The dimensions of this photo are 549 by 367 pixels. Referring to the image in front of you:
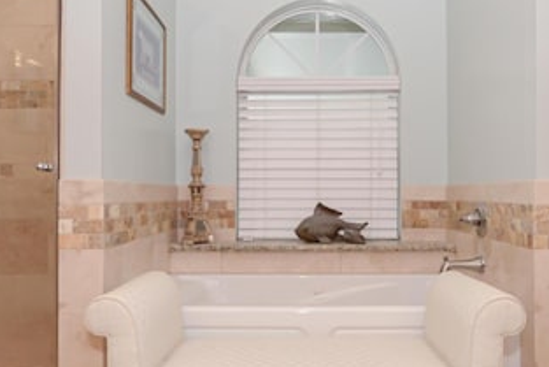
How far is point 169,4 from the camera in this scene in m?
2.78

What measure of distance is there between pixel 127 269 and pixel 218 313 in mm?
451

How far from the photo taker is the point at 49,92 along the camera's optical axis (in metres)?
2.50

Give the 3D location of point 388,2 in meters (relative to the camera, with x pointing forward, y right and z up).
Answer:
(2.90, 0.70, 1.10)

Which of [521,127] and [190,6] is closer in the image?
[521,127]

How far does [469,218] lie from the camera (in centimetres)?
220

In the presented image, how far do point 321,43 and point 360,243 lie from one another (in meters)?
1.28

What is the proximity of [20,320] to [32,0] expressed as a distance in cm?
160

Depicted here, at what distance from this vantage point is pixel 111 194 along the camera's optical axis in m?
1.90

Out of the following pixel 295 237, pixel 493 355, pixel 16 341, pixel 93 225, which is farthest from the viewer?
pixel 295 237

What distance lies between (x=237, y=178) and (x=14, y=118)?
122 centimetres

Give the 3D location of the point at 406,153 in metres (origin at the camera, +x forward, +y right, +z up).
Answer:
(2.90, 0.81, 0.18)

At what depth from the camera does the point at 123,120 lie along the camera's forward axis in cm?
205

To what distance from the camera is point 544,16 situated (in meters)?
1.72

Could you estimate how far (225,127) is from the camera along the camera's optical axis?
9.72ft

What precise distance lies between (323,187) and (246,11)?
117 cm

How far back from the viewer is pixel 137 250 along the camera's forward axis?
2143mm

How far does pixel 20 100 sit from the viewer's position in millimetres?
2558

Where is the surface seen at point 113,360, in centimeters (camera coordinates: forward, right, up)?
(139, -46, -51)

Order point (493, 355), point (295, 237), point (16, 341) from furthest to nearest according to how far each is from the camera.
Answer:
1. point (295, 237)
2. point (16, 341)
3. point (493, 355)

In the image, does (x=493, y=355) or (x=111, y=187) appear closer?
(x=493, y=355)

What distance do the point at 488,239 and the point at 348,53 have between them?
147 centimetres

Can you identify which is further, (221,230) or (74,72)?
(221,230)
